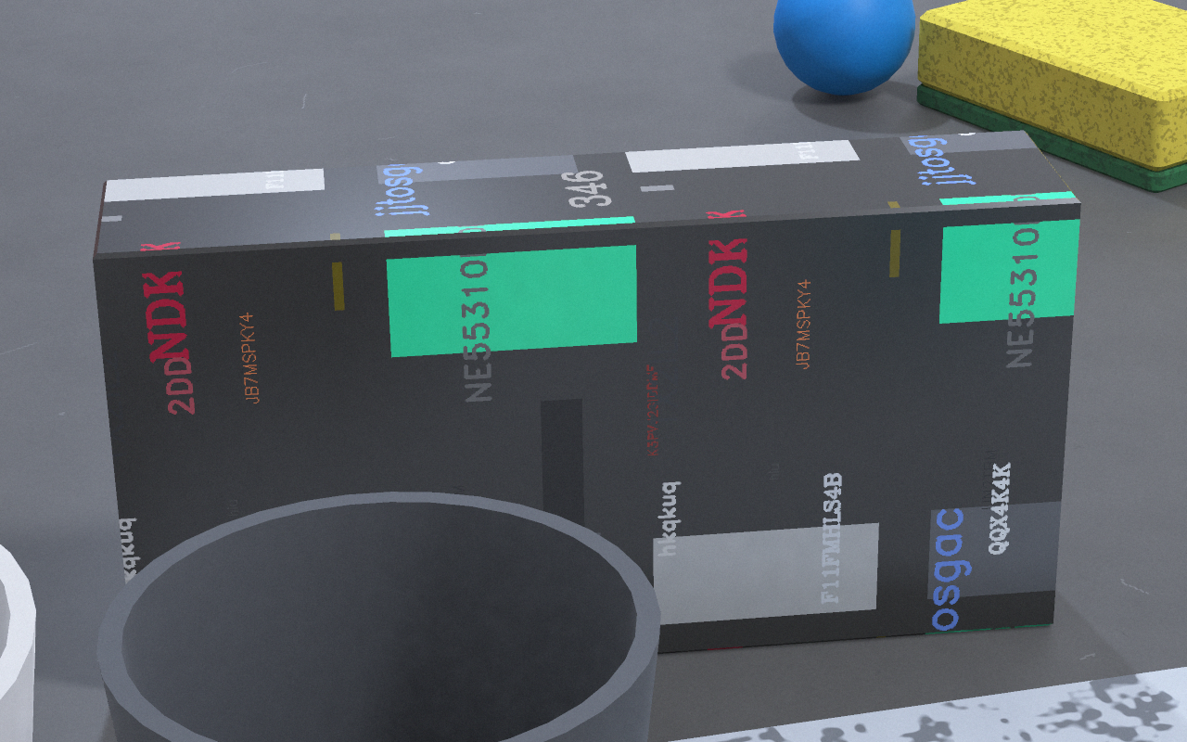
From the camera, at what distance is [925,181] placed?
0.495m

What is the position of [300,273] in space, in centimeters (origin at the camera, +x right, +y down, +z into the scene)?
(-5.2, -1.7, 47.5)

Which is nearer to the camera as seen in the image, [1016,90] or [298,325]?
[298,325]

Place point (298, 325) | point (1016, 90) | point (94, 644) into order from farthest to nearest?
point (1016, 90) > point (94, 644) > point (298, 325)

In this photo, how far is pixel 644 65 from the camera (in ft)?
2.765

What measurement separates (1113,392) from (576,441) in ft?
0.579

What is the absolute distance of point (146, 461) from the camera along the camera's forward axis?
486 mm

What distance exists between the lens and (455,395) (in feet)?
1.601

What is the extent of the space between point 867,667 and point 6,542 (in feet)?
0.605

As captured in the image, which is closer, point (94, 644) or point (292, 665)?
point (292, 665)

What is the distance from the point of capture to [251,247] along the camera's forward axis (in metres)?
0.472

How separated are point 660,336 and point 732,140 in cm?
29.9

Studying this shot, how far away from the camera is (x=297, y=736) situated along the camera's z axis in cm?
36.9

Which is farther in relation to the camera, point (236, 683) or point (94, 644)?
point (94, 644)

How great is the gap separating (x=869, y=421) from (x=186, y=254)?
0.428 ft

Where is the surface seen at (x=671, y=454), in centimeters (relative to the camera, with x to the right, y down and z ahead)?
(1.5, 1.5, 49.8)

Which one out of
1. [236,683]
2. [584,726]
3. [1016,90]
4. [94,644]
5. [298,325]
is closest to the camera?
[584,726]

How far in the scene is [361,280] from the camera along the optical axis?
0.476 metres

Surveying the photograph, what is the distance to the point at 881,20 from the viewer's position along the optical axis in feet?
2.587

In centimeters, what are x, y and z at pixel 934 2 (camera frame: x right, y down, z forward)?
(11.5, -12.4, 89.9)

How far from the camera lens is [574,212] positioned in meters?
0.484

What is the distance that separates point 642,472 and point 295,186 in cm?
8.4

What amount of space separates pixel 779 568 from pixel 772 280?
0.196 ft
